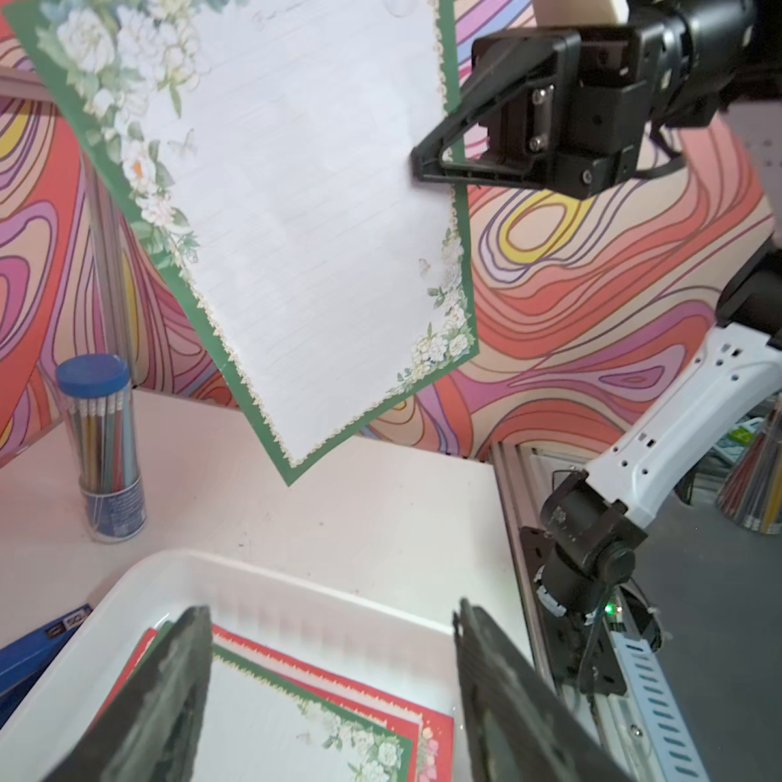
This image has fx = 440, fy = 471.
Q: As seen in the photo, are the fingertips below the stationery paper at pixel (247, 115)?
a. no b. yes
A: b
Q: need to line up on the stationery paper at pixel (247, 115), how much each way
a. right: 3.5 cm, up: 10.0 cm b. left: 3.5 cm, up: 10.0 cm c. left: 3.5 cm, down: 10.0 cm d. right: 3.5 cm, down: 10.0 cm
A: b
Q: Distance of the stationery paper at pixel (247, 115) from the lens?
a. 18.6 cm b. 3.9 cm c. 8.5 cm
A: a
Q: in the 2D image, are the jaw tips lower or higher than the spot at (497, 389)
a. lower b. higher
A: a
